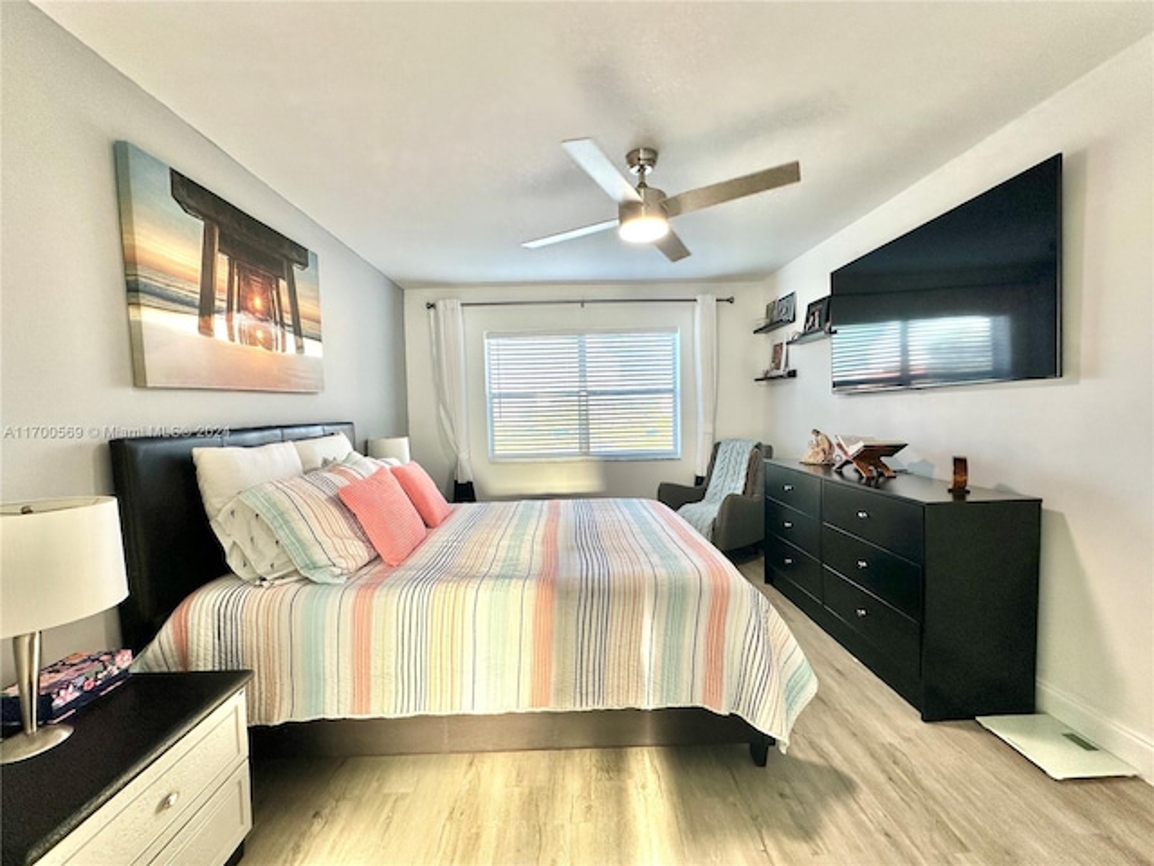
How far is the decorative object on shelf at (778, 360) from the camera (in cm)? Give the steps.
Endpoints: (777, 341), (777, 378)
Real size ≈ 31.3 cm
Size in the image = 378 - 341 = 37 px
Focal length ≈ 490 px
Distance from the camera = focal length * real size / size in the image = 490 * 31.3 / 37 = 414.5 cm
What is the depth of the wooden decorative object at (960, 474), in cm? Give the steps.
Endpoints: (957, 455), (959, 498)
Real size ≈ 18.5 cm
Size in the image = sqrt((959 - 957)^2 + (498 - 455)^2) = 43 px
Distance from the camera = focal length * real size / size in the image = 490 * 18.5 / 43 = 210.8 cm
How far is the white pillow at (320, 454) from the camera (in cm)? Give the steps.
Endpoints: (298, 457), (349, 440)
Real size ≈ 27.3 cm
Size in the image = sqrt((349 - 298)^2 + (457 - 440)^2) = 54 px
Distance from the camera = focal length * real size / size in the image = 490 * 27.3 / 54 = 247.7 cm
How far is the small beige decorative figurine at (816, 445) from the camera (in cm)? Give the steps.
Endpoints: (818, 429), (818, 466)
Real size ≈ 23.4 cm
Size in the image = 466 - 429 = 37 px
Distance from the camera = focal length * real size / size in the image = 490 * 23.4 / 37 = 309.9 cm
